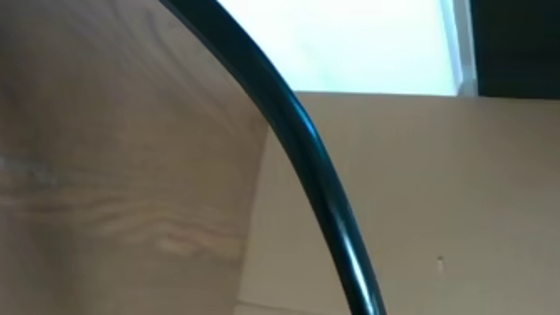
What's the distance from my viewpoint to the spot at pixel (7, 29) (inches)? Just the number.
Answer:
22.4
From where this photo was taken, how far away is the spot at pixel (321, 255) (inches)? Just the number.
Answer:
38.0
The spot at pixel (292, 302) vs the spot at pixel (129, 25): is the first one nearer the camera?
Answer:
no
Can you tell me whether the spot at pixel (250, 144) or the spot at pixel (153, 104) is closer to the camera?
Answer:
spot at pixel (153, 104)
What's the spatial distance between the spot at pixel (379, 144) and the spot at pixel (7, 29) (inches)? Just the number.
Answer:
23.7
